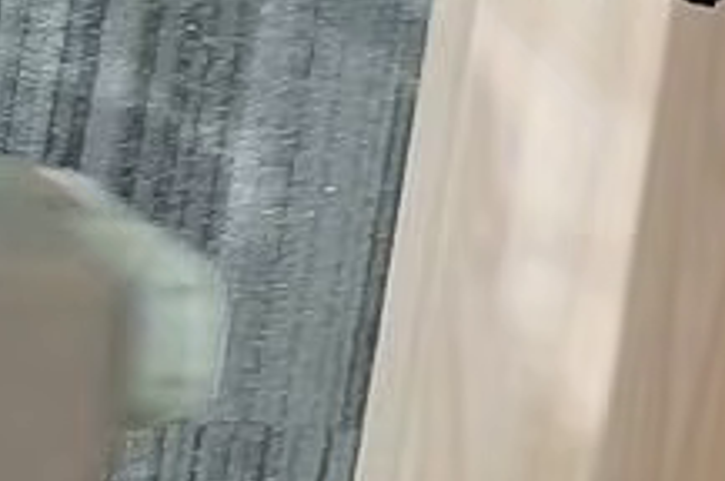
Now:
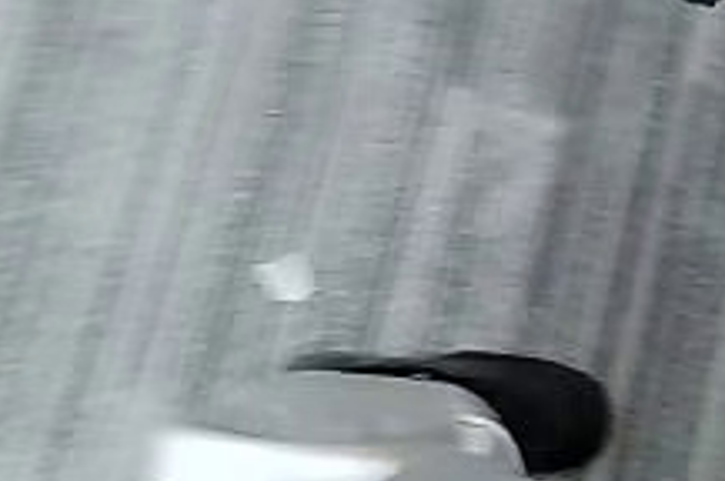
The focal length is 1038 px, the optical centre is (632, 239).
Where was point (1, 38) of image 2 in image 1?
out of view
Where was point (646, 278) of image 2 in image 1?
[124, 34]
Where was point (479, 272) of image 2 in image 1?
out of view
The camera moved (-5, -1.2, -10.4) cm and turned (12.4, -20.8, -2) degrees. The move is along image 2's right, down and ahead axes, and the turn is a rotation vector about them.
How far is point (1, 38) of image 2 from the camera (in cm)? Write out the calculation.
Same point in image 1: out of view, so can't triangulate
Estimated depth: about 55.7 cm
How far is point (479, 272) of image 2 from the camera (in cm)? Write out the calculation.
Same point in image 1: out of view, so can't triangulate
Estimated depth: about 59.5 cm
